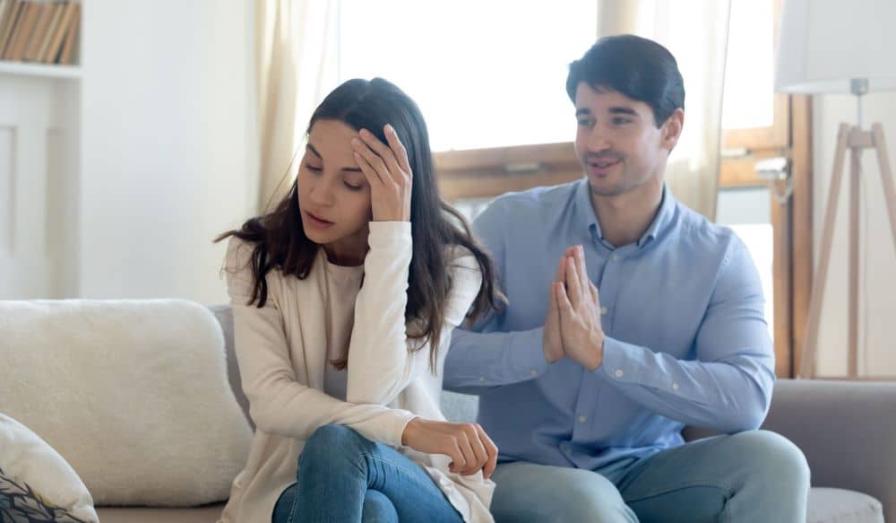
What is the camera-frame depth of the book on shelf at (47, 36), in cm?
369.9
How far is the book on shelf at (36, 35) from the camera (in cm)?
368.0
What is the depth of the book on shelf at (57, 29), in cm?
372.3
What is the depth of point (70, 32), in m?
3.754
